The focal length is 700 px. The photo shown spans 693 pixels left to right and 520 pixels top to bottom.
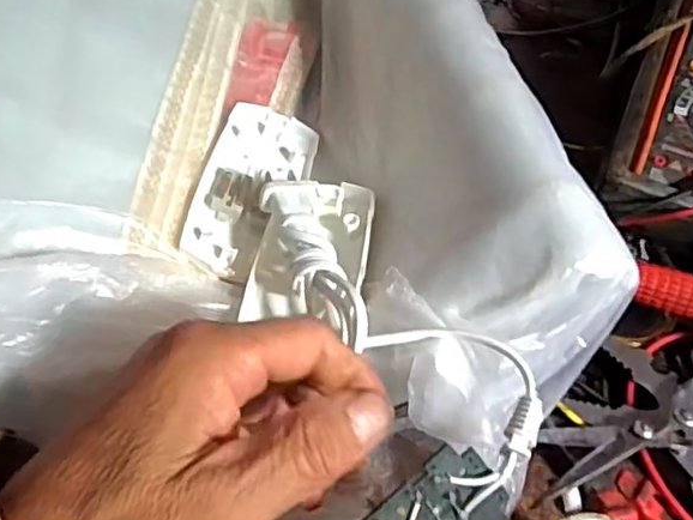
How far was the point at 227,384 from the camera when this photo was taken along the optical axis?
0.220 meters

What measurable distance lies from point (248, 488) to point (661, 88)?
359 mm

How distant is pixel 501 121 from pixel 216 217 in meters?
0.153

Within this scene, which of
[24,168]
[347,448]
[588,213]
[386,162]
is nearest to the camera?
[347,448]

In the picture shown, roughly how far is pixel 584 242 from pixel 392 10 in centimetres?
17.0

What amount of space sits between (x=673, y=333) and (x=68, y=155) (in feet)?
1.035

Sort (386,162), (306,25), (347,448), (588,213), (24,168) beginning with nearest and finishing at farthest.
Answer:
(347,448), (588,213), (24,168), (386,162), (306,25)

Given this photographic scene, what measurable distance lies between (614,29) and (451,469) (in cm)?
42.6

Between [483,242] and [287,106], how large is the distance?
0.604ft

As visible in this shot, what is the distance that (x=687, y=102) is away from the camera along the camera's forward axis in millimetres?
425

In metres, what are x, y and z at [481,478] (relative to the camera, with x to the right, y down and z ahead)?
(0.048, 0.077, 0.249)

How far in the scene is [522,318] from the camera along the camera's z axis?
0.918ft

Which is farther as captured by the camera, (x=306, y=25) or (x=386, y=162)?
(x=306, y=25)

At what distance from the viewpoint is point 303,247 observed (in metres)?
0.324

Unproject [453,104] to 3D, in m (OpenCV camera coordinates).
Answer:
(0.049, -0.071, 0.316)

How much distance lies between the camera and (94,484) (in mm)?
203

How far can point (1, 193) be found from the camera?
297 millimetres

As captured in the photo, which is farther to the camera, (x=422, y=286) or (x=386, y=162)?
(x=386, y=162)

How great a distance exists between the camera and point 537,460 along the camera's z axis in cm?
33.6

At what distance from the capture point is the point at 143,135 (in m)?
0.352

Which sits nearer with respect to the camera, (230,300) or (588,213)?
(588,213)

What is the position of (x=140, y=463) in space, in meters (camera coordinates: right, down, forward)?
(-0.059, 0.058, 0.204)

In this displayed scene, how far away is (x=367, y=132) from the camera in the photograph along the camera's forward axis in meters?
0.374
